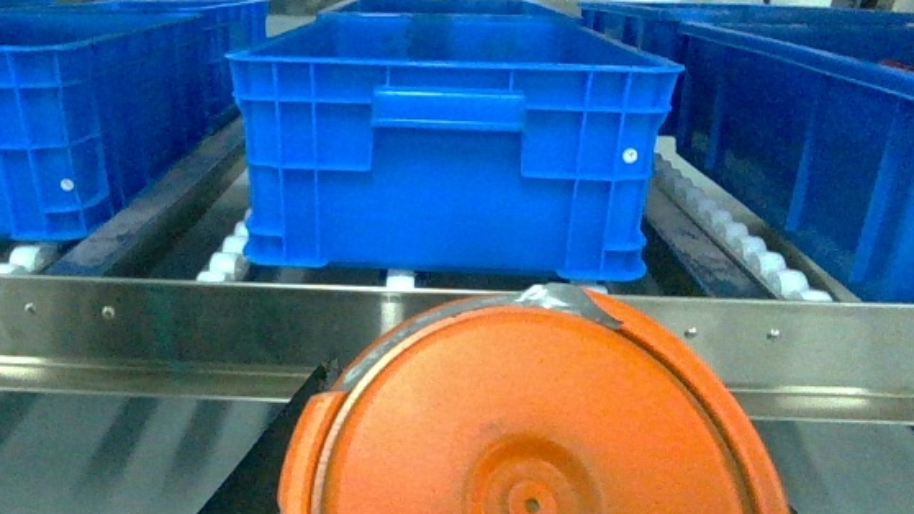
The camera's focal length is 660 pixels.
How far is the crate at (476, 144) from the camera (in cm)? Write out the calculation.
Actual size ≈ 29.5 cm
Edges: (246, 134), (652, 152)
Size in the image = sqrt((652 - 246)^2 + (152 - 134)^2) = 406 px
Distance from the camera = focal length * actual size / size in the image = 660 * 29.5 / 406 = 48.0 cm
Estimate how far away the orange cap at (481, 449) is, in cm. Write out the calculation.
Actual size ≈ 4.9 cm
Edges: (290, 449), (764, 449)
Size in the image = 764 - 290 = 474 px
Distance from the camera = focal length * actual size / size in the image = 660 * 4.9 / 474 = 6.8 cm
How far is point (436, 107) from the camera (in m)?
0.447
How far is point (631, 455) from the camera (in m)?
0.068
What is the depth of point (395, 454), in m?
0.067
